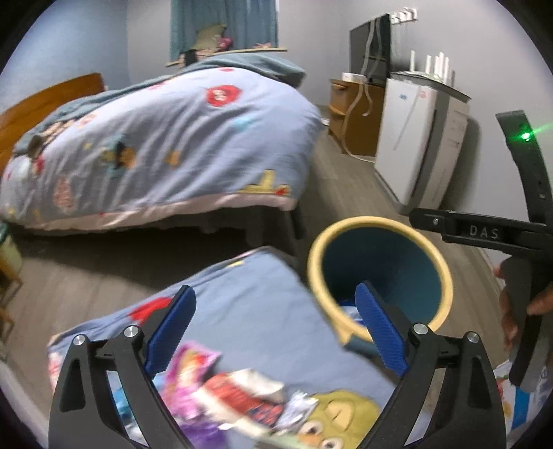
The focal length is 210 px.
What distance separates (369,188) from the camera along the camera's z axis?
999 millimetres

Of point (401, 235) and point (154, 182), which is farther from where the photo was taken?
point (154, 182)

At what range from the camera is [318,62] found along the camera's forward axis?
2.133m

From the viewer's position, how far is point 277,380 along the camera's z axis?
216mm

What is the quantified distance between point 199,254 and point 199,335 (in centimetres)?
45.4

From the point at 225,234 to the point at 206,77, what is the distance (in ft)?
1.720

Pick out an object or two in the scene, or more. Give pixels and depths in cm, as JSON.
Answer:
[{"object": "patterned cushion", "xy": [262, 311], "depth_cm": 29.1}]

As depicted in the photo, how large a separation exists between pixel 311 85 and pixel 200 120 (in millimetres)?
2714

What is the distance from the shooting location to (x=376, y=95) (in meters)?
1.011

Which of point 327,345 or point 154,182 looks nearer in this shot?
point 327,345

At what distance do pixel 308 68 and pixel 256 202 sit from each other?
2.827 m

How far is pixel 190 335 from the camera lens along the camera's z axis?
260 mm

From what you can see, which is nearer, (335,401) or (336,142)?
(335,401)

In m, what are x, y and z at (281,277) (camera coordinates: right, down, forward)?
(0.008, 0.078, 0.334)

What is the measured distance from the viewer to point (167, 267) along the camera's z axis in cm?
63.9

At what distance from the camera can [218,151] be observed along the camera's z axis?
363 mm

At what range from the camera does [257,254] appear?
373mm

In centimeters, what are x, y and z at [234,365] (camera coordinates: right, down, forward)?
(-5.5, 17.7, 23.1)
